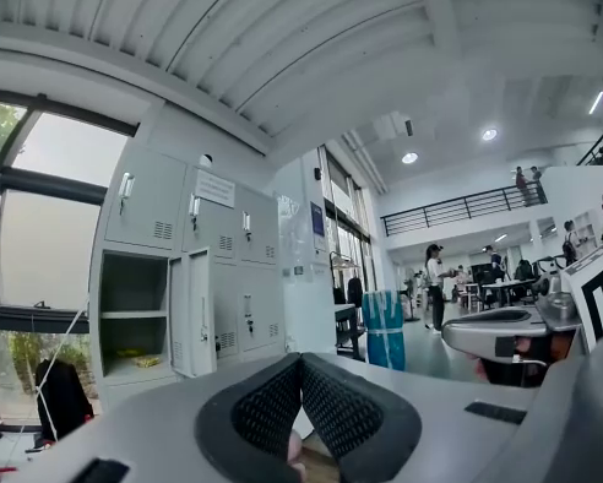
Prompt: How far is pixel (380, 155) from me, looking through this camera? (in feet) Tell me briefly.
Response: Depth: 18.4 feet.

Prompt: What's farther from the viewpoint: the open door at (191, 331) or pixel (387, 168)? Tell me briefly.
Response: Pixel (387, 168) is further away.

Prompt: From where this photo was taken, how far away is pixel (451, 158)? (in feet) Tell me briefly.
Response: About 17.5 feet.

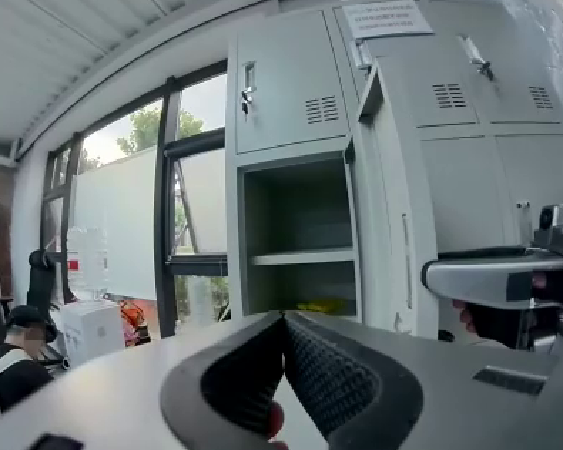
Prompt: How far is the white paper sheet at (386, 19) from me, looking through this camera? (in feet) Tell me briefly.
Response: Depth: 1.3 feet.

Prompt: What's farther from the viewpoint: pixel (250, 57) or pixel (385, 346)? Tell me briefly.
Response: Pixel (250, 57) is further away.

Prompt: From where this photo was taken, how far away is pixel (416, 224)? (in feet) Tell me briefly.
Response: About 0.5 feet.

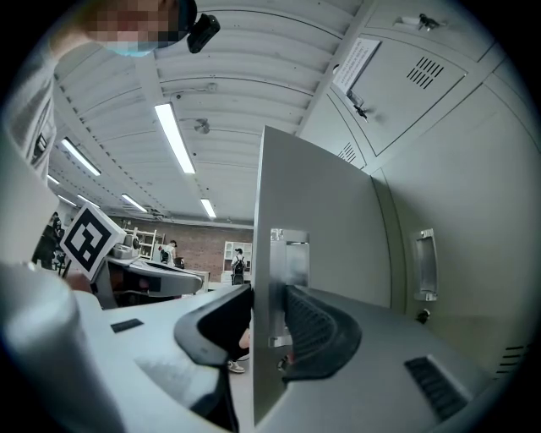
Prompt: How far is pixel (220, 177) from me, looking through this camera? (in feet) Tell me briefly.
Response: Depth: 8.3 feet.

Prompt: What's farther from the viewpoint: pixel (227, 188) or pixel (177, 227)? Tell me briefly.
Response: Pixel (177, 227) is further away.

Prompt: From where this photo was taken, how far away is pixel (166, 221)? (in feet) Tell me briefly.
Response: About 13.9 feet.

